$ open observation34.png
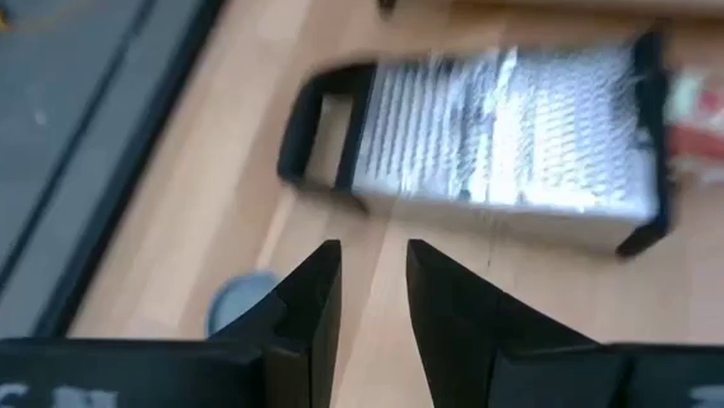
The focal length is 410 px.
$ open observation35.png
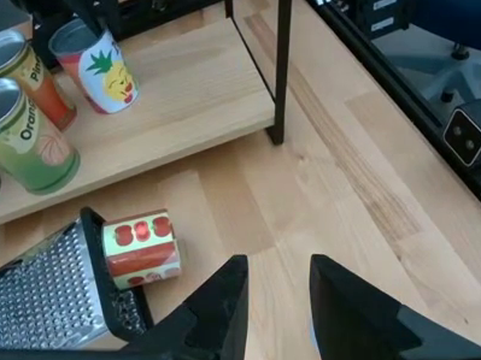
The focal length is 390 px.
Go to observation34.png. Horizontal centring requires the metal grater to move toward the left.
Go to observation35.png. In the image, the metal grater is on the left.
